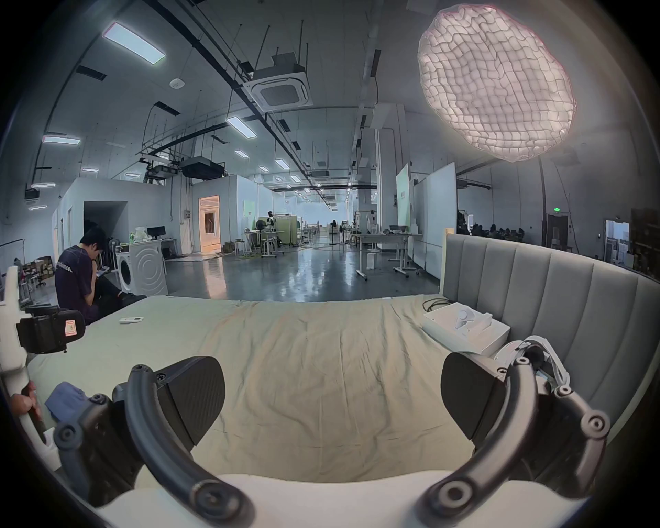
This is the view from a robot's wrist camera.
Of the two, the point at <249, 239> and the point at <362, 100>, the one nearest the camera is the point at <362, 100>.
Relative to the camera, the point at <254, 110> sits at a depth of 10.9 ft.
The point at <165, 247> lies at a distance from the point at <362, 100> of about 27.0 ft.
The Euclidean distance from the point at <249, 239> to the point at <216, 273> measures 9.3 ft.
